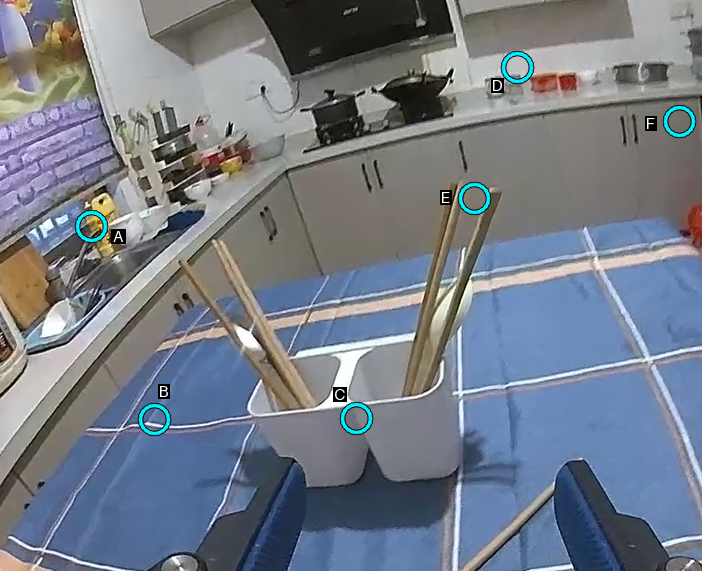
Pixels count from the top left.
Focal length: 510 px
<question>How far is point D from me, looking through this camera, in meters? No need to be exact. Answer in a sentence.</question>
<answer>Judging by eye, point D is 2.4 metres from the camera.</answer>
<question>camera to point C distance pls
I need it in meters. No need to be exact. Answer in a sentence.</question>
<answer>The z-distance from the camera to point C is 0.4 metres.</answer>
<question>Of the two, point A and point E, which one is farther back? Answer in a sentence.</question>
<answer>Checking point A against point E, the farther from the camera turns out to be point E.</answer>
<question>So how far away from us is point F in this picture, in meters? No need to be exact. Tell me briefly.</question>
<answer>The camera is separated from point F by 1.9 metres.</answer>
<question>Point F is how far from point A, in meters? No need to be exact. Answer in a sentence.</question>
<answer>Measured in 3D, the distance from point A to point F is 2.5 metres.</answer>
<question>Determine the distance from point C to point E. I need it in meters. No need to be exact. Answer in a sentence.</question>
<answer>The segment joining point C and point E has a length of 2.0 metres.</answer>
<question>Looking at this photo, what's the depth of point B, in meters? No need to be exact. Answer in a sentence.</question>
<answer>Relative to the camera, point B sits at a depth of 0.6 metres.</answer>
